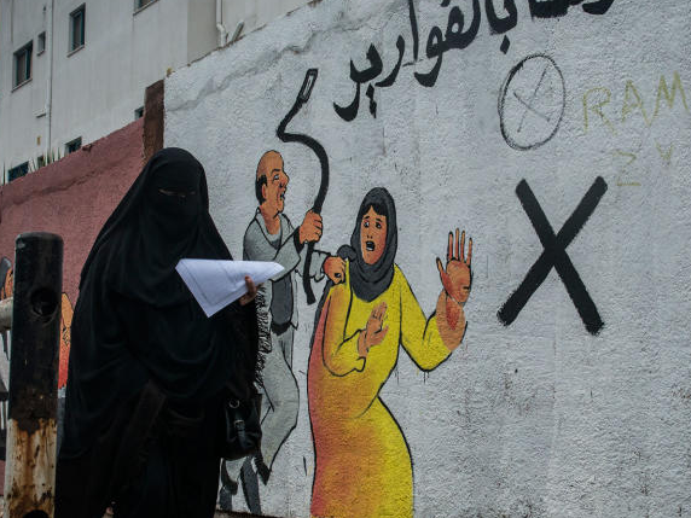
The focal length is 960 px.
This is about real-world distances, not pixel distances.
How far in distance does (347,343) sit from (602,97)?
6.02 feet

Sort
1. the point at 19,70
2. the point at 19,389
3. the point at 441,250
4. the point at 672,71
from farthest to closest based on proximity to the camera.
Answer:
the point at 19,70 > the point at 441,250 > the point at 672,71 > the point at 19,389

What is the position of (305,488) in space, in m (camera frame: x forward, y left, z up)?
(4.93, 0.21, -1.18)

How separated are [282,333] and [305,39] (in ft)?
5.33

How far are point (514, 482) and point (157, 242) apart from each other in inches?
66.8

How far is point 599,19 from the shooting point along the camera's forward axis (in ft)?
12.2

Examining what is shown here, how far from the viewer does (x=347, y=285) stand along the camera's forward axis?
485 cm

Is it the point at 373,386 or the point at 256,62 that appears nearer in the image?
the point at 373,386

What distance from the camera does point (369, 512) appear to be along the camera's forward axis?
176 inches

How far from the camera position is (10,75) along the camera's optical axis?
23931 millimetres

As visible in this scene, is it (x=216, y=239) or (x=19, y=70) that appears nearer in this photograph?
(x=216, y=239)

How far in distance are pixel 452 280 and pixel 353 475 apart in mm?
1124

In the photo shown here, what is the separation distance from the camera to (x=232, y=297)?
11.4 feet

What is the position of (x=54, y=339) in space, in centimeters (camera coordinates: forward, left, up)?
(179, 52, -15)

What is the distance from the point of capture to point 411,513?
4.24 m

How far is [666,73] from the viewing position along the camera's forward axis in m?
3.45

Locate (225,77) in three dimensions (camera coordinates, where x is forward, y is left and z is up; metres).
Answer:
(5.95, 0.72, 1.10)

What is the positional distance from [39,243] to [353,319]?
10.2 feet

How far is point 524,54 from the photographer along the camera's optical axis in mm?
4026

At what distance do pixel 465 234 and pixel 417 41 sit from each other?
1.02 metres

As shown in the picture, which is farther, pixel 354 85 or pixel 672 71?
pixel 354 85

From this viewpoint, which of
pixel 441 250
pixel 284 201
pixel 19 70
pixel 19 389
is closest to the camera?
pixel 19 389

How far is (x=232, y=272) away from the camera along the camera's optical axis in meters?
3.52
